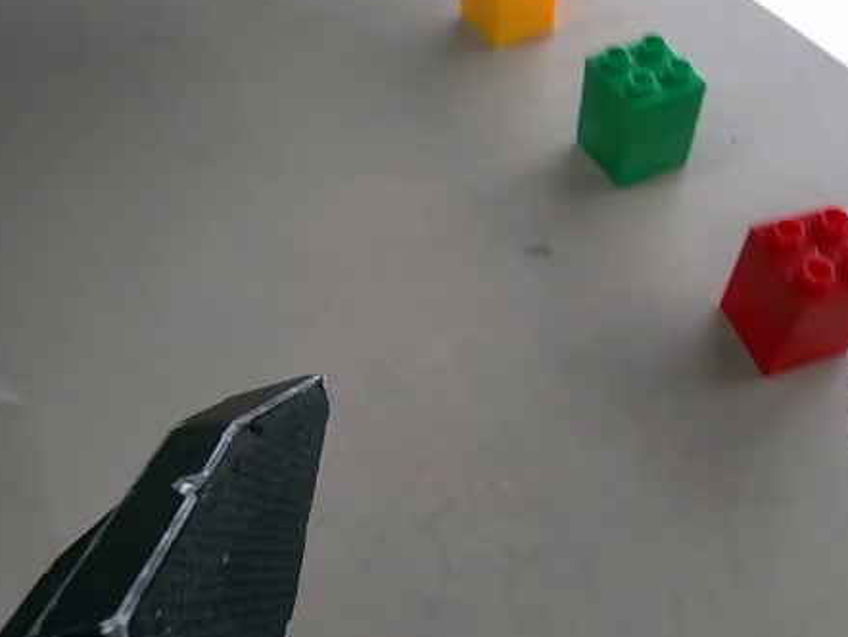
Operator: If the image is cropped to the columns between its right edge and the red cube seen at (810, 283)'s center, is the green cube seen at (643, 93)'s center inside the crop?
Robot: No
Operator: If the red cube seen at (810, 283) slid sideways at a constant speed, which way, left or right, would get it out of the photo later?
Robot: Left
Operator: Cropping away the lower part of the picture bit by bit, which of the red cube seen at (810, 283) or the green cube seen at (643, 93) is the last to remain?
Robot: The green cube
